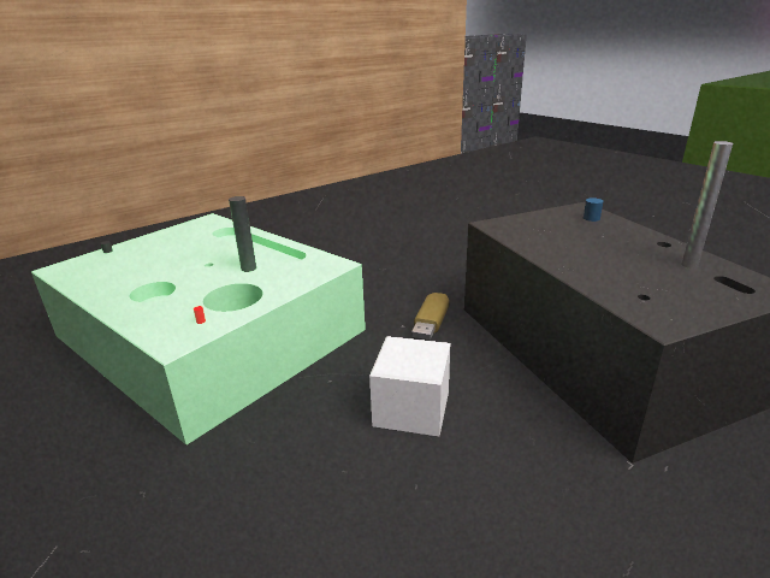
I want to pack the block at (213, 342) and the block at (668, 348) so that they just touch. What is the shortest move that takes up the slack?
7.1 cm.

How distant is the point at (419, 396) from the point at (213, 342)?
10.1 cm.

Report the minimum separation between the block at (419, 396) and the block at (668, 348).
5.2 cm.

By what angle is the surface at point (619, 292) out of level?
0 deg.

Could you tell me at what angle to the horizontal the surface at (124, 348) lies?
90 deg.

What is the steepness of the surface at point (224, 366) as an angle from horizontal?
90 deg.

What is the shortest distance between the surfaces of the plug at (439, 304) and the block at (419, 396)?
4.5 cm.

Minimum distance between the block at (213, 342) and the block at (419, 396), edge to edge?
4.9 cm.

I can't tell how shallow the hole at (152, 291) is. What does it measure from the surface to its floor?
0.9 cm.

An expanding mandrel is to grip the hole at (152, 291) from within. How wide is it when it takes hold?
2.4 cm.

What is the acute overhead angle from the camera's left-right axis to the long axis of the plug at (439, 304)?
72 deg.

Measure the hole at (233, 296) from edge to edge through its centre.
3.2 cm.

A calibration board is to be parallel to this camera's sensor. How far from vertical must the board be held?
28 deg.

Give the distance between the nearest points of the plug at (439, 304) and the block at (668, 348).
1.0 cm.

